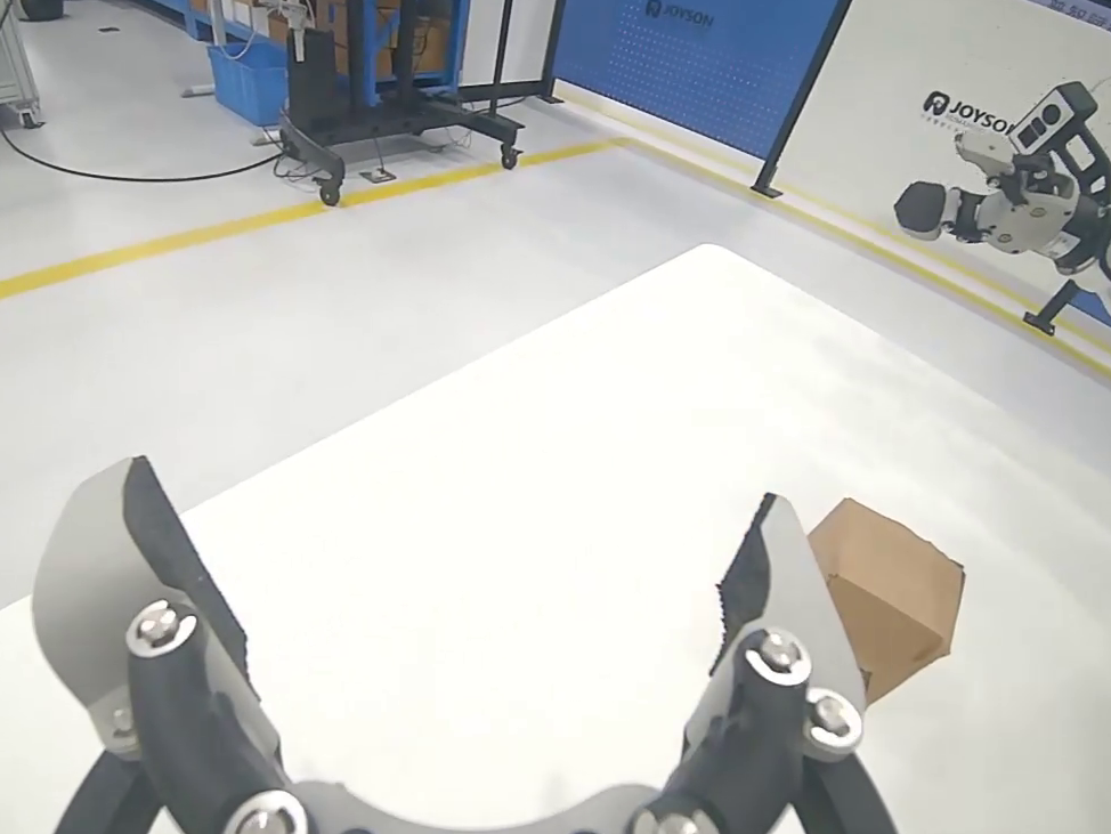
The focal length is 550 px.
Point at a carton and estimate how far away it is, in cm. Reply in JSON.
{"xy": [890, 579], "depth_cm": 30.8}
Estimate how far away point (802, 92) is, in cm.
248.5
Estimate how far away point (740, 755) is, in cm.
7.0
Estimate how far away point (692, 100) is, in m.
2.846
